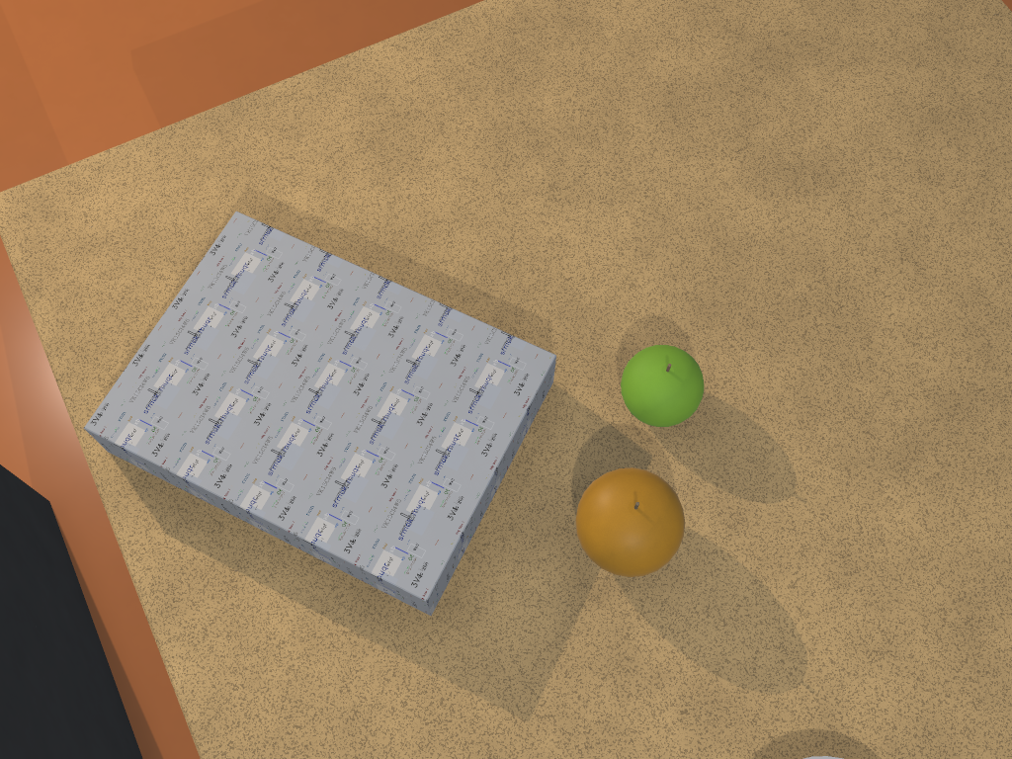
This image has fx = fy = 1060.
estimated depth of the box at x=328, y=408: 31.2 inches
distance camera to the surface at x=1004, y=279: 35.5 inches
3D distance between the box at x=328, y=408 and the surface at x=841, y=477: 15.8 inches
